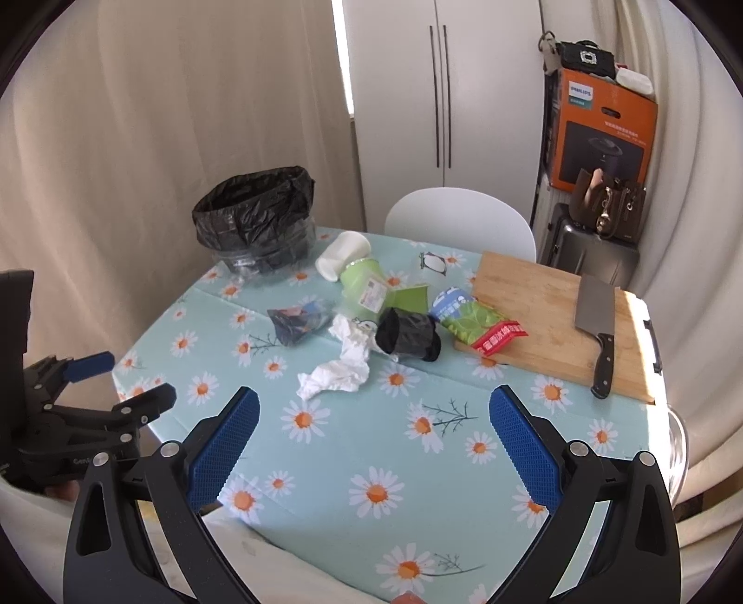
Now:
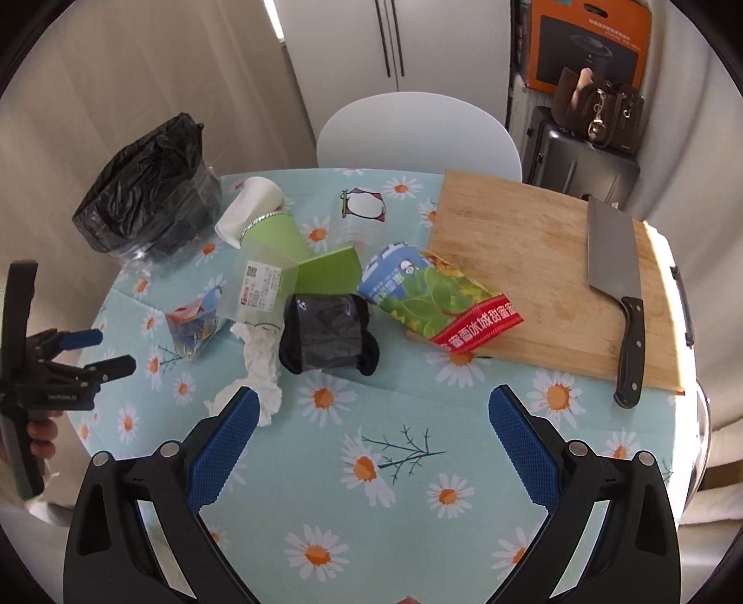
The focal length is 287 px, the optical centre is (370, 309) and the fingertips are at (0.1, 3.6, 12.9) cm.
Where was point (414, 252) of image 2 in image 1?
[465, 293]
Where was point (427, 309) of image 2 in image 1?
[472, 325]
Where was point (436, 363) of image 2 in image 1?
[472, 364]
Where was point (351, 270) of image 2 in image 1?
[424, 300]
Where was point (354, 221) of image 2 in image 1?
[427, 272]
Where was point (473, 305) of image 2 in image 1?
[499, 321]
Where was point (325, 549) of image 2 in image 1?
[384, 488]
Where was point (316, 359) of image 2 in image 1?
[404, 344]
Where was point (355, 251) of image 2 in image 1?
[427, 290]
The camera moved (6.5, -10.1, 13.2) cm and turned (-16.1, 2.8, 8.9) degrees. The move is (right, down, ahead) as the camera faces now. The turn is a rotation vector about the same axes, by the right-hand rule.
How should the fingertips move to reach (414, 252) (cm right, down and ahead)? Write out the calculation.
Same point in image 1: (465, 293)
Lens distortion: small
With the camera's turn undone = (465, 293) rotated by (16.1, -2.8, -8.9) degrees = (445, 195)
Disparity in y = 195 - 252 = -57 px
Pixels from centre = 195 - 309 = -114 px
Depth = (focal length × move down - pixels from centre × move ahead) / disparity = (287 × (-10.1) - (-114) × 13.2) / (-57) = (-2898.7 - (-1504.8)) / (-57) = -1393.9 / (-57) = 24.5 cm
Right of the camera ≈ 3.9 cm
Down from the camera ≈ -5.0 cm
Offset = (right, down, depth) - fingertips = (3.9, -5.0, 24.5) - (0.1, 3.6, 12.9) = (3.8, -8.6, 11.6) cm
Between the fingers? no
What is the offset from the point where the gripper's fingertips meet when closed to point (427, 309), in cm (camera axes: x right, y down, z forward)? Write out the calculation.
Same point in image 1: (472, 325)
Lens distortion: small
With the camera's turn undone = (472, 325) rotated by (16.1, -2.8, -8.9) degrees = (454, 229)
Disparity in y = 229 - 309 = -80 px
Pixels from centre = 229 - 309 = -80 px
Depth = (focal length × move down - pixels from centre × move ahead) / disparity = (287 × (-10.1) - (-80) × 13.2) / (-80) = (-2898.7 - (-1056)) / (-80) = -1842.7 / (-80) = 23.0 cm
Right of the camera ≈ 4.7 cm
Down from the camera ≈ 0.1 cm
Offset = (right, down, depth) - fingertips = (4.7, 0.1, 23.0) - (0.1, 3.6, 12.9) = (4.6, -3.5, 10.1) cm
Between the fingers? no
